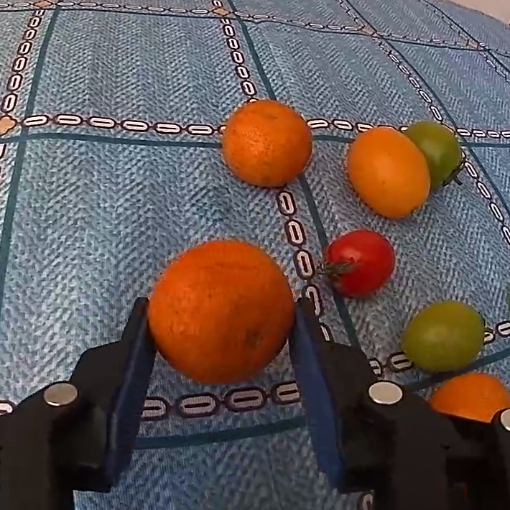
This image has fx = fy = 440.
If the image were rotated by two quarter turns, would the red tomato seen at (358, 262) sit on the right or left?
left
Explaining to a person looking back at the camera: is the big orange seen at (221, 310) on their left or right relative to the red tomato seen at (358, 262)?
right
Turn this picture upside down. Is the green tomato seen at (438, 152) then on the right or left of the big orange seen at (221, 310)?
left
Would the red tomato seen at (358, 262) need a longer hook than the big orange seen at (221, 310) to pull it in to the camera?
yes
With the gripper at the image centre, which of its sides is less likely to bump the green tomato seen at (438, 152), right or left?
left
